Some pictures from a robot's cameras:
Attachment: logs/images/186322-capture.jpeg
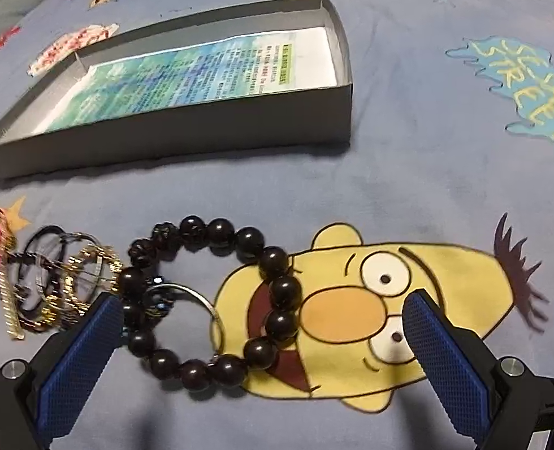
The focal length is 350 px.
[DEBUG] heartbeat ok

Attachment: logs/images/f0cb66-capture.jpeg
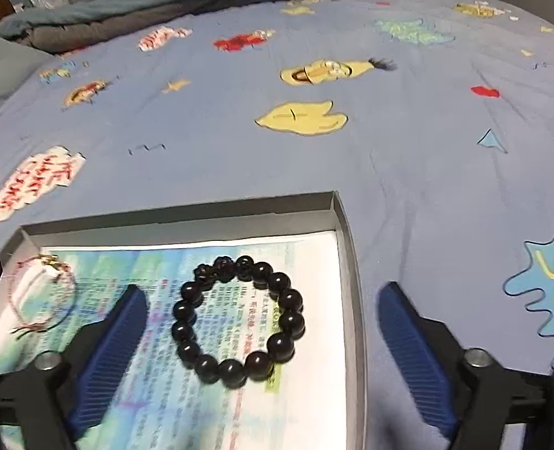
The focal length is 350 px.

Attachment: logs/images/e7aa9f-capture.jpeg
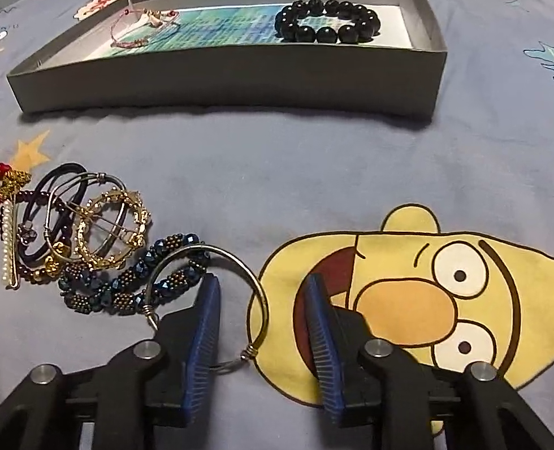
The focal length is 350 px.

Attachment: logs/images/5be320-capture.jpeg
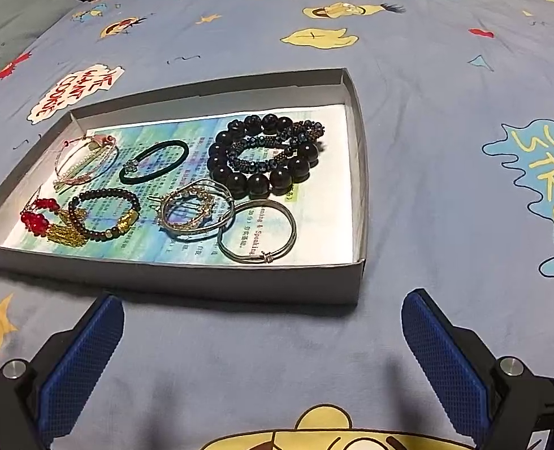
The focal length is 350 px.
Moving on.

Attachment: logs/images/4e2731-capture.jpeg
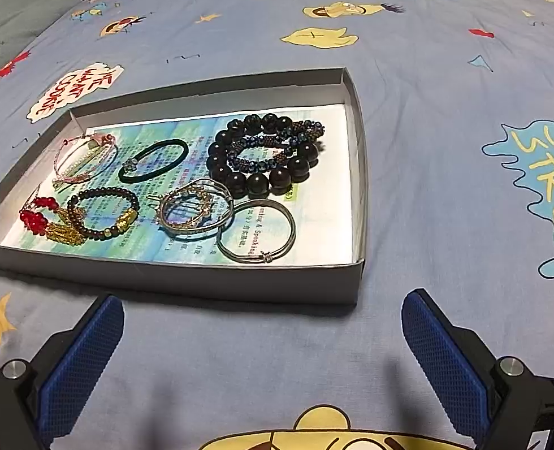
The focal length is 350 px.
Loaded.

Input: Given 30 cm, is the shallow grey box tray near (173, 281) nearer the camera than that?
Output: Yes.
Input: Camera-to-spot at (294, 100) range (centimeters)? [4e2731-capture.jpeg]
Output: 28.5 cm.
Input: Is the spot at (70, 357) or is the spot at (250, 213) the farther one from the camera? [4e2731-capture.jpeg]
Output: The spot at (250, 213).
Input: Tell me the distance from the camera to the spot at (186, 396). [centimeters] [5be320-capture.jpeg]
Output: 15.0 cm.
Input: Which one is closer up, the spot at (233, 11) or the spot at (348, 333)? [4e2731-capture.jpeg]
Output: The spot at (348, 333).
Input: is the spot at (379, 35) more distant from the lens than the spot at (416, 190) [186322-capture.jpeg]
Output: Yes.
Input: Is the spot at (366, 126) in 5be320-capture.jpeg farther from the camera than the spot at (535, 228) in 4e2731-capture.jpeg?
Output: Yes.
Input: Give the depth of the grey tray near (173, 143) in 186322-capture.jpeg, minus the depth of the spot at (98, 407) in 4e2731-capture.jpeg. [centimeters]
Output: 4.8 cm.
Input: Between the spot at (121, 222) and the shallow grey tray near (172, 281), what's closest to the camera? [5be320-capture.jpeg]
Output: The shallow grey tray near (172, 281).
